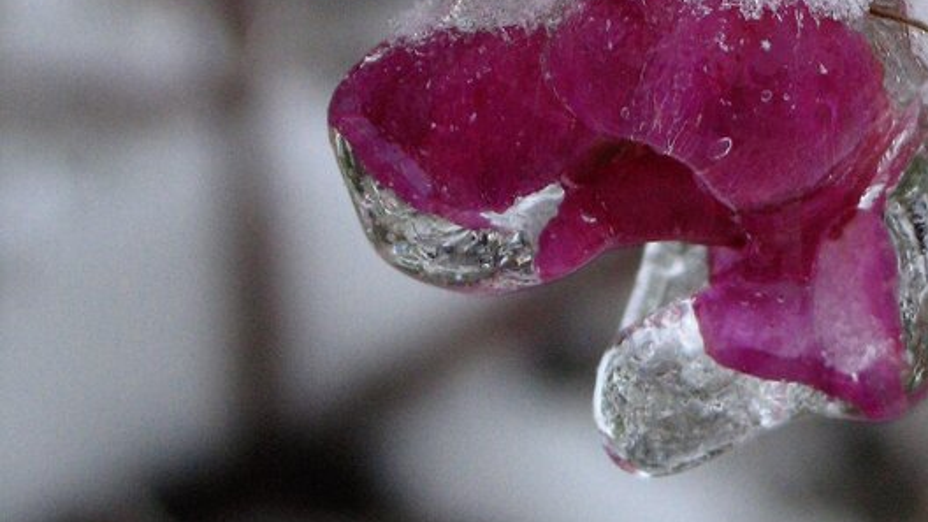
range to the pink flower at pixel (730, 174) (centimeters) = 11
range to the magenta petal at pixel (721, 87) (centimeters) = 11
range to the spot at pixel (886, 282) (centimeters) = 11
range to the spot at pixel (818, 366) (centimeters) = 11
range to the spot at pixel (811, 336) (centimeters) = 11
